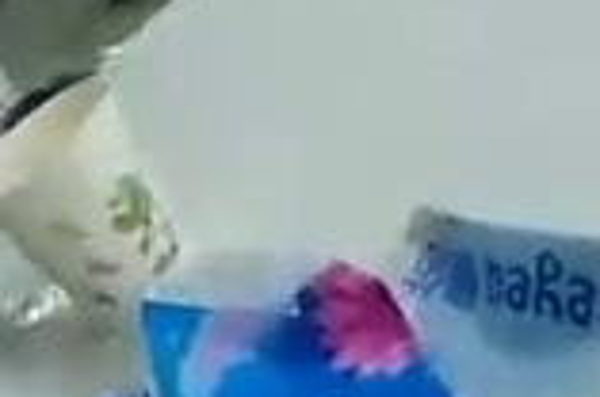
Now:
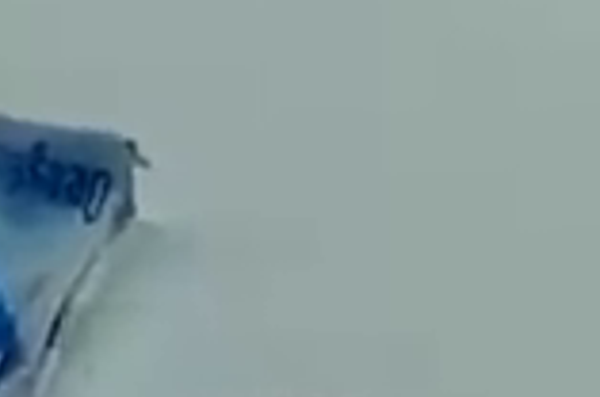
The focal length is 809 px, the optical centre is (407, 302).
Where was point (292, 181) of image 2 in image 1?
out of view
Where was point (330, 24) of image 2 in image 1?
out of view
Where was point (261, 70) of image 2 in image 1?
out of view
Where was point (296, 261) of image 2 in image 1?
out of view
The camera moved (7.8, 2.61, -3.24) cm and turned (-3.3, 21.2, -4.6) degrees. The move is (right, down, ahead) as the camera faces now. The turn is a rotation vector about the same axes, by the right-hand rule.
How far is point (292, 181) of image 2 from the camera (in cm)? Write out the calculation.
In image 1: out of view, so can't triangulate
Estimated depth ≈ 25.7 cm
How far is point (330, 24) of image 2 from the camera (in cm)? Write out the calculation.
In image 1: out of view, so can't triangulate
Estimated depth ≈ 32.5 cm
